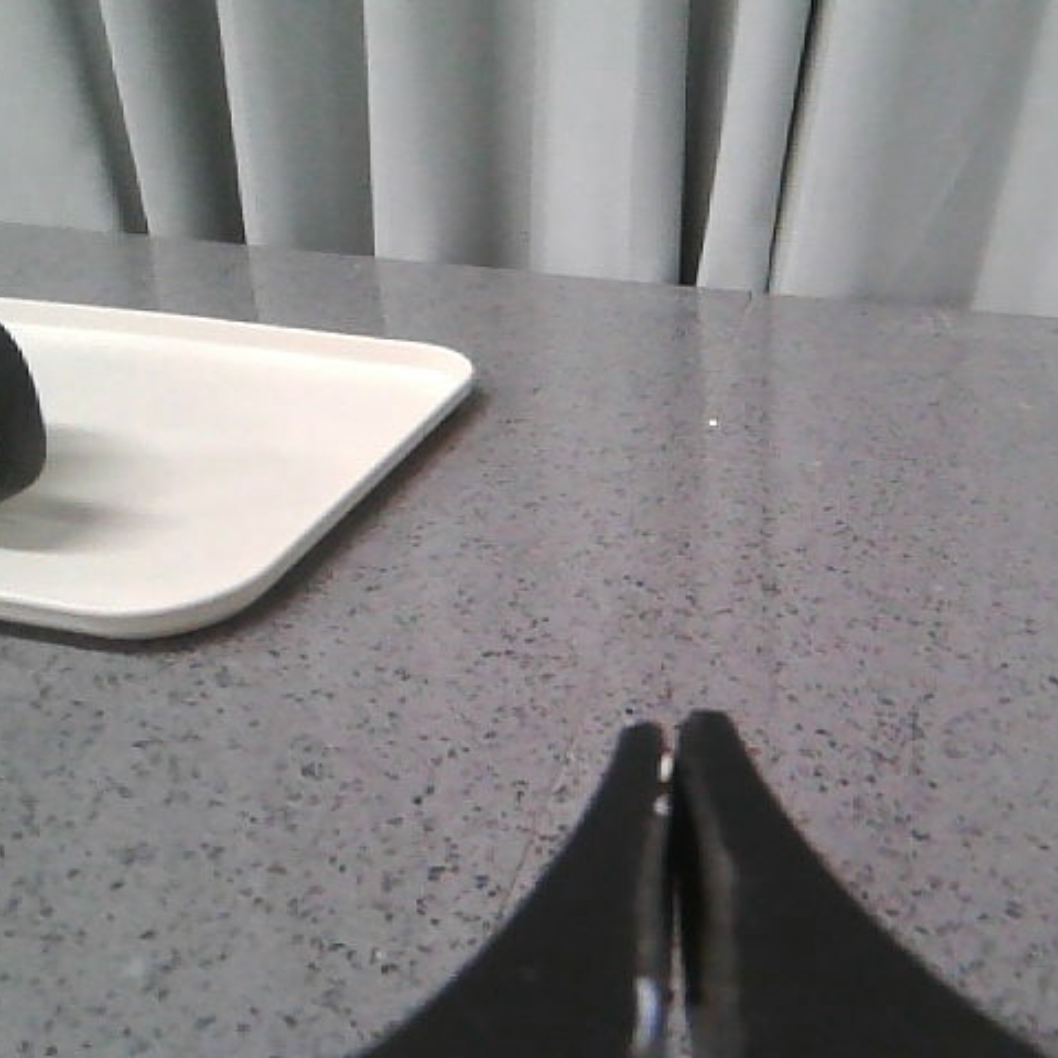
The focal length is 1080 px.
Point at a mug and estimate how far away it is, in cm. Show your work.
Pixel: (20, 439)
Edges: (7, 331), (7, 497)
Span in the image = 497 − 331 = 166 px
Real span ≈ 5.0 cm
Distance = focal length × real span ÷ span in the image = 1080 × 5.0 ÷ 166 = 32.5 cm
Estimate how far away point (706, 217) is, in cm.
63.2
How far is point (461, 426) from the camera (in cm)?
43.4
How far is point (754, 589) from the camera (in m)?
0.33
